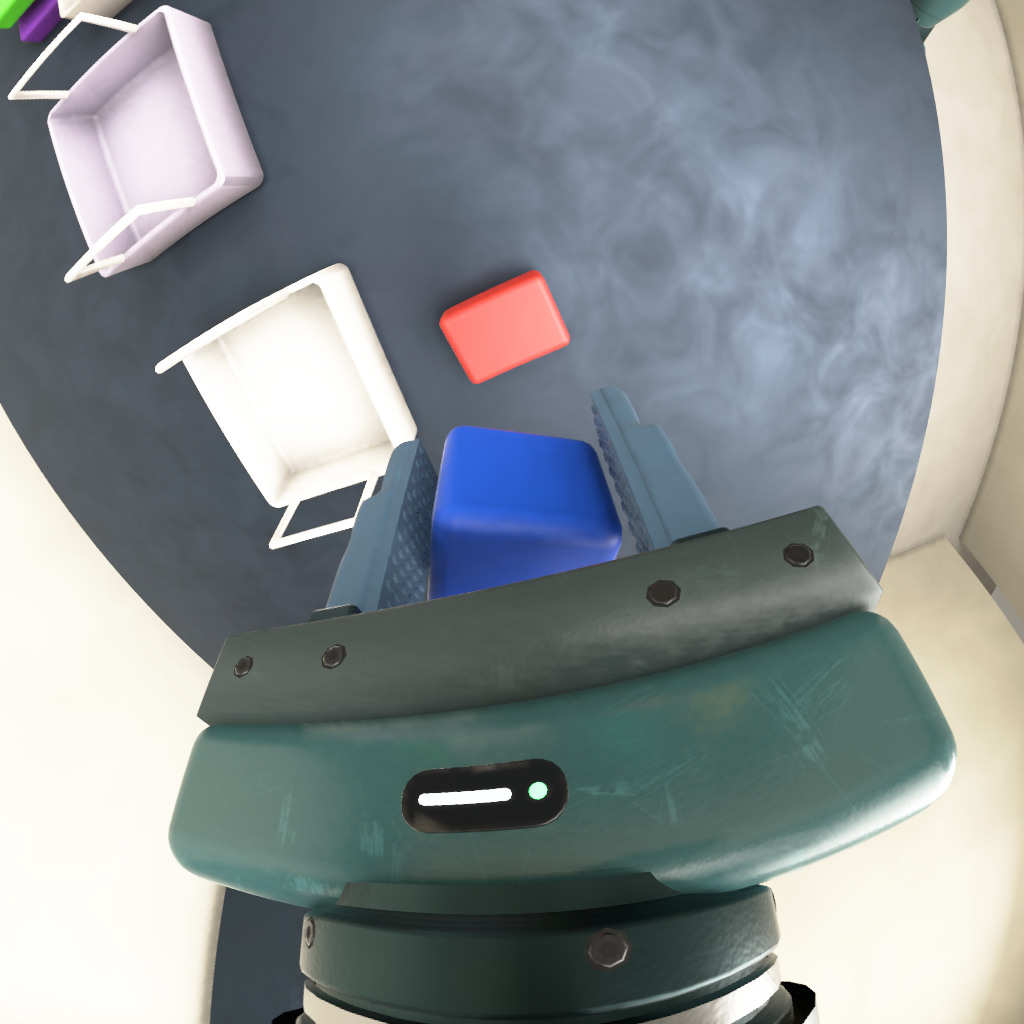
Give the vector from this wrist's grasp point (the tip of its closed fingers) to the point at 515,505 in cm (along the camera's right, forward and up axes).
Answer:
(0.1, -3.7, -2.3)

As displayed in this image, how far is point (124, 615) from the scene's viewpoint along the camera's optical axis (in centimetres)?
70.3

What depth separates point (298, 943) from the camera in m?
0.536

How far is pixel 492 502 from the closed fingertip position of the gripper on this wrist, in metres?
0.044

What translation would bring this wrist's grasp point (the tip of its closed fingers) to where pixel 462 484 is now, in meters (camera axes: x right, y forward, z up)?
(-0.012, -0.034, -0.017)

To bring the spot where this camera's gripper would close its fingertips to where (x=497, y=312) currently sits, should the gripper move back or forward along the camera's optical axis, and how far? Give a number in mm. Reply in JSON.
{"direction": "forward", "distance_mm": 107}

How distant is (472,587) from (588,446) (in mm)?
59

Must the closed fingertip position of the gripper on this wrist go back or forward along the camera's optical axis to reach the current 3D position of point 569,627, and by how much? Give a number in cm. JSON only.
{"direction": "back", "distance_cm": 9.1}

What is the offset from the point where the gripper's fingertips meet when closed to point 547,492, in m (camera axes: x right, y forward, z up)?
(0.010, -0.031, -0.019)

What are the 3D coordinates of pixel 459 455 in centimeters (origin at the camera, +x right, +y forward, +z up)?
(-1.5, 12.8, 1.6)

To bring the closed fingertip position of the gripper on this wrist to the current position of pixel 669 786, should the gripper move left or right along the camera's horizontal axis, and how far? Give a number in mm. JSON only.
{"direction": "right", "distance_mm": 16}

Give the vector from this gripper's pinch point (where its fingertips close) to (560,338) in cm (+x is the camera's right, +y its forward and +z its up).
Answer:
(3.0, 11.8, 8.3)

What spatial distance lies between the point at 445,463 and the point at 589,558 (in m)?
0.048

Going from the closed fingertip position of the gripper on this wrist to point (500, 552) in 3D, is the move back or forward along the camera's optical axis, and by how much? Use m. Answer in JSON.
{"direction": "back", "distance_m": 0.037}

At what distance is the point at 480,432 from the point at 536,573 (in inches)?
1.90

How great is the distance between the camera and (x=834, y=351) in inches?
11.68

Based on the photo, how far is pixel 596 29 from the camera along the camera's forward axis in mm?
164

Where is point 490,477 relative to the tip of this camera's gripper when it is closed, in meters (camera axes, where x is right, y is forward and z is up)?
(-0.005, -0.029, -0.015)

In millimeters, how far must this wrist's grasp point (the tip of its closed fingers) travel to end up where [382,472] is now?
174

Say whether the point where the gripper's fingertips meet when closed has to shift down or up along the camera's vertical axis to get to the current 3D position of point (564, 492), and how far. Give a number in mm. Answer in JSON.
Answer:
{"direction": "down", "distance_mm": 19}
